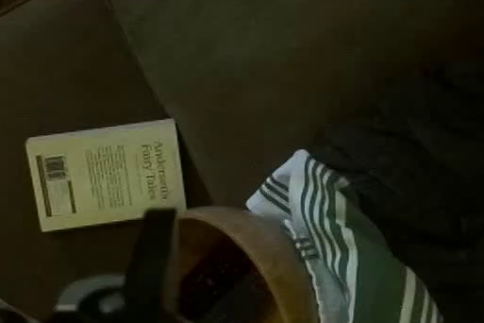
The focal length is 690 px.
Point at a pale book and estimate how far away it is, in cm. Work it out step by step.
Position in the image: (107, 177)
Opposite edges: (32, 186), (181, 165)
Span in the image = √((181 − 32)² + (186 − 165)²) = 150 px
Actual span ≈ 20.4 cm
Distance = focal length × actual span ÷ span in the image = 690 × 20.4 ÷ 150 = 93.8 cm
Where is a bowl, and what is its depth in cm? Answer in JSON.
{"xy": [282, 267], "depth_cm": 76.2}
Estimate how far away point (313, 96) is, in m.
0.842
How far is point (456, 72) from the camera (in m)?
0.731
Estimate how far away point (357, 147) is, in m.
0.781
